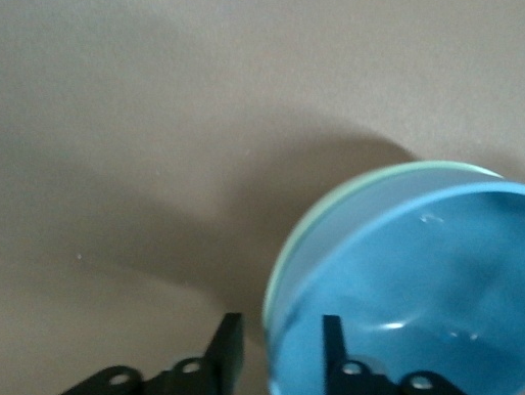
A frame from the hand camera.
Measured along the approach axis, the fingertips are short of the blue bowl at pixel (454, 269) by 4 centimeters.
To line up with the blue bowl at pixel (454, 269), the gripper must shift right.
